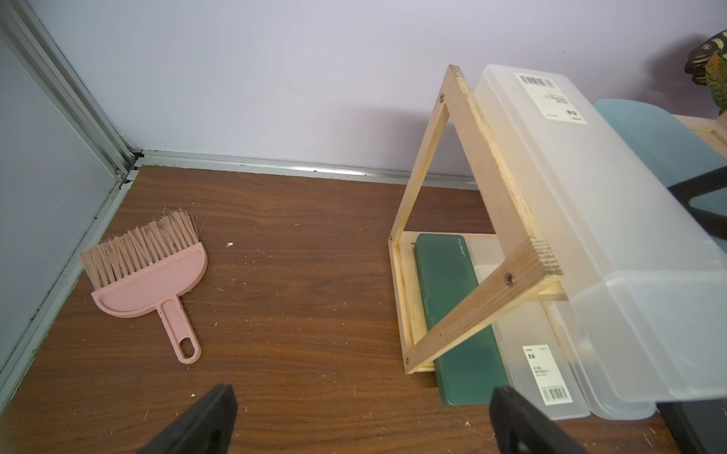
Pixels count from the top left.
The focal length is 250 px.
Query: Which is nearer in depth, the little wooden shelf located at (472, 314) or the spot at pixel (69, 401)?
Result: The little wooden shelf located at (472, 314).
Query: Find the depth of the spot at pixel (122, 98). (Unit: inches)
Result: 14.7 inches.
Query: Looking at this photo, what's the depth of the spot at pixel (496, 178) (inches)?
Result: 5.8 inches.
